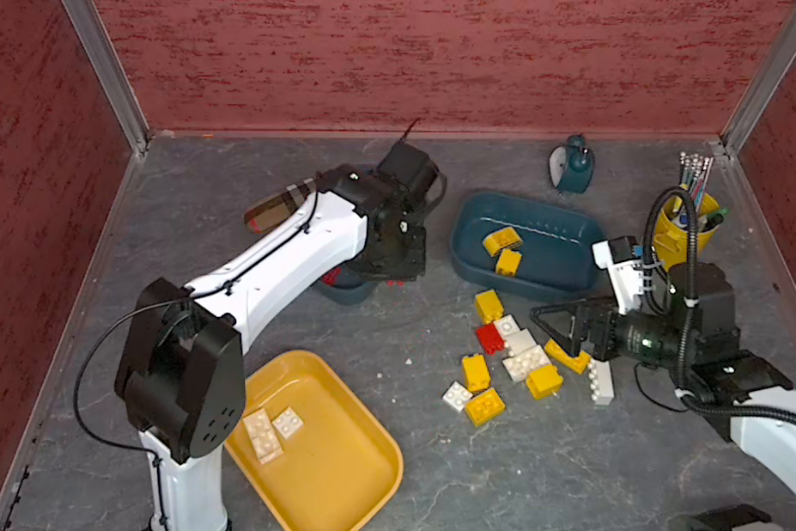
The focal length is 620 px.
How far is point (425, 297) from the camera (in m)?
1.01
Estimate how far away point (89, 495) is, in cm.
81.6
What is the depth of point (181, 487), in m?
0.56
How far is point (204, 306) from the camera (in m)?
0.50
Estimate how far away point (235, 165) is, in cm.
120.0
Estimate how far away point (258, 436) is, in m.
0.85
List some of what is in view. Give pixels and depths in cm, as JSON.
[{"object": "yellow lego", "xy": [507, 238], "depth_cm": 107.4}, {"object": "white lego cluster", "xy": [525, 354], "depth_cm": 94.1}, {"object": "yellow lego", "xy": [545, 381], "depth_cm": 89.9}, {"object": "red lego", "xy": [489, 336], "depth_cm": 96.4}, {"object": "teal white small bottle", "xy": [571, 165], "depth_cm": 110.3}, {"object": "yellow lego", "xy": [483, 408], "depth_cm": 88.8}]
